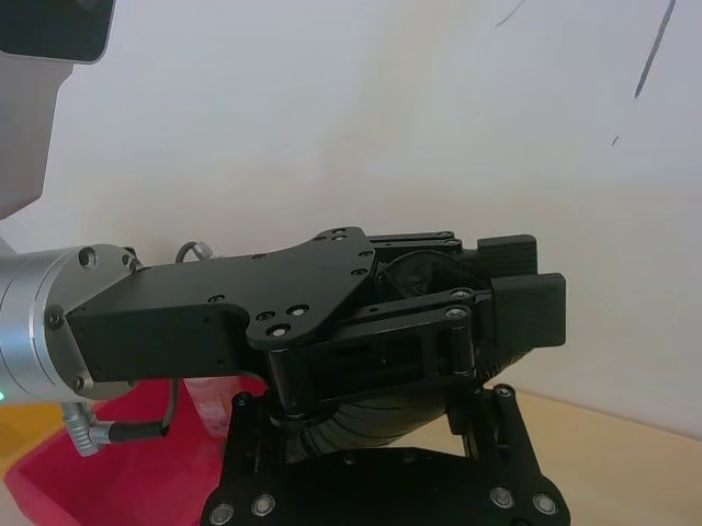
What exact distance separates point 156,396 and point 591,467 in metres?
0.404

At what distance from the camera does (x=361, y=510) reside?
0.097 m

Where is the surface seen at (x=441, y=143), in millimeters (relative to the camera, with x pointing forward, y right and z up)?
(299, 62, 83)

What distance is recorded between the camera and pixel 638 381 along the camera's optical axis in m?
0.295

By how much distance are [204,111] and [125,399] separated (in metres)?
0.287

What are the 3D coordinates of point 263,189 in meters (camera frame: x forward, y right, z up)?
(0.406, -0.084, 0.070)

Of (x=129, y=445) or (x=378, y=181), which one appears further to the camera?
(x=129, y=445)

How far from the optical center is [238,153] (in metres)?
0.401

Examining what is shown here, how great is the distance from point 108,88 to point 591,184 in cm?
47.1

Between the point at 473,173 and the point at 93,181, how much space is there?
49.1 cm

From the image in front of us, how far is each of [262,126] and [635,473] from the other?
0.395 m

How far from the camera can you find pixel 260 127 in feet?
1.228

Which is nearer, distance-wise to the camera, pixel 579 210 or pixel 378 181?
pixel 579 210

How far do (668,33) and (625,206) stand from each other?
0.299 ft

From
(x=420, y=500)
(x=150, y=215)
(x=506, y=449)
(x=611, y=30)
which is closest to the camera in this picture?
(x=420, y=500)

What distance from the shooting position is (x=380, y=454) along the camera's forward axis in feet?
0.370

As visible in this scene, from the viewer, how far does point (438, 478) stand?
10.4 cm

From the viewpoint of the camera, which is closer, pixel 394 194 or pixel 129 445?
pixel 394 194

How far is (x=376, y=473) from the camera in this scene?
107 mm

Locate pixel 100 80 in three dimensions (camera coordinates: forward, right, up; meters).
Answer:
(0.455, -0.269, 0.195)

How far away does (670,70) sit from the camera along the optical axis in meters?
0.219

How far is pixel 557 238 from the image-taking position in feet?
0.932

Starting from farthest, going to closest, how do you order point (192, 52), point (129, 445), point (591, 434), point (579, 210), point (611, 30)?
point (129, 445), point (192, 52), point (591, 434), point (579, 210), point (611, 30)
